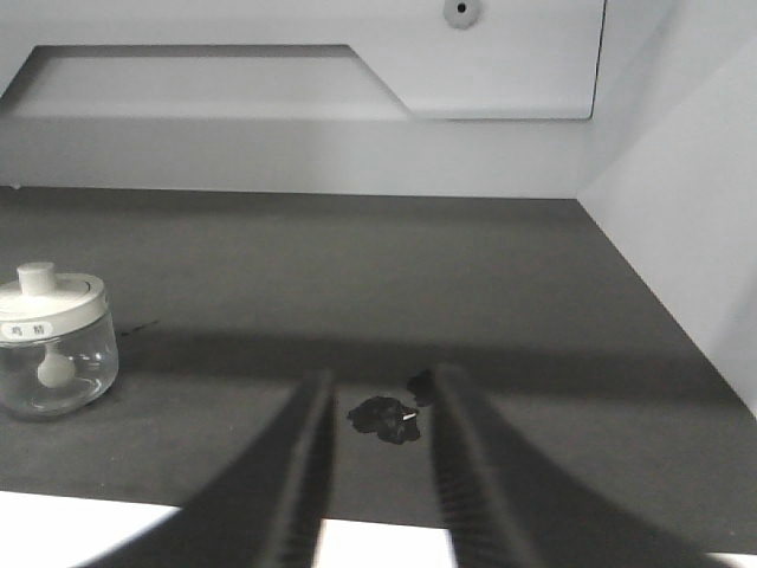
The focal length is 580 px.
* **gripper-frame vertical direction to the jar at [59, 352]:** down
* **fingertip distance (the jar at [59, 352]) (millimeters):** 348
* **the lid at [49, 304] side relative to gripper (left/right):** left
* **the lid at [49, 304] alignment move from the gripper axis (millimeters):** left: 217, down: 95
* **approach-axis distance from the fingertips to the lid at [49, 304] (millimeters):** 259
